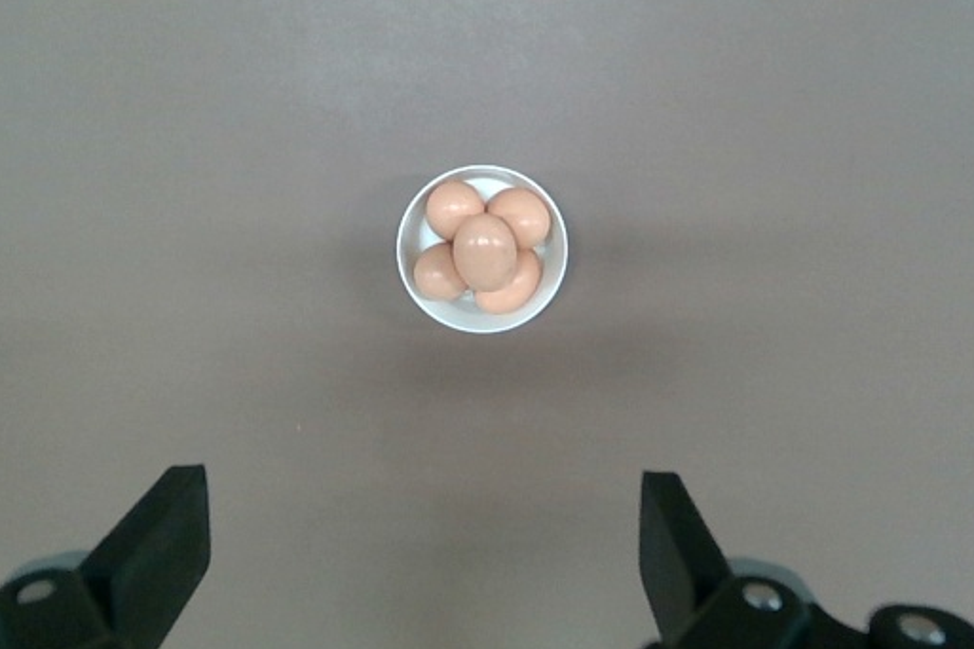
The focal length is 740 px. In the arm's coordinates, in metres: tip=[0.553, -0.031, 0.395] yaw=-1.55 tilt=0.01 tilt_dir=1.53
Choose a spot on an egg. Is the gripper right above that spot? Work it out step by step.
Egg: at (485, 245)
Spot straight below the gripper: (464, 250)
Offset right in the image ≈ 0.014 m
Offset up in the image ≈ 0.003 m
Image right, in the arm's axes = (cos(yaw), sin(yaw)) = (cos(-1.55), sin(-1.55)) = (0.021, -1.000)
Image up, in the arm's axes = (-sin(yaw), cos(yaw)) = (1.000, 0.021)
Move = offset right × image right + offset up × image up = 0.014 × (0.021, -1.000) + 0.003 × (1.000, 0.021) = (0.003, -0.014) m
Target = tip + move = (0.553, -0.031) + (0.003, -0.014) = (0.556, -0.045) m
Length of the move = √(0.003² + (-0.014)²) = 0.014 m
Lined up (within 0.02 m)? 0.014 < 0.02, so yes
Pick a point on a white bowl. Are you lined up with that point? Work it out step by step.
White bowl: at (488, 179)
Spot straight below the gripper: (464, 250)
Offset right in the image ≈ 0.018 m
Offset up in the image ≈ 0.045 m
Image right, in the arm's axes = (cos(yaw), sin(yaw)) = (cos(-1.55), sin(-1.55)) = (0.021, -1.000)
Image up, in the arm's axes = (-sin(yaw), cos(yaw)) = (1.000, 0.021)
Move = offset right × image right + offset up × image up = 0.018 × (0.021, -1.000) + 0.045 × (1.000, 0.021) = (0.045, -0.017) m
Target = tip + move = (0.553, -0.031) + (0.045, -0.017) = (0.598, -0.048) m
Length of the move = √(0.045² + (-0.017)²) = 0.048 m
Lined up (within 0.02 m)? 0.048 ≥ 0.02, so no
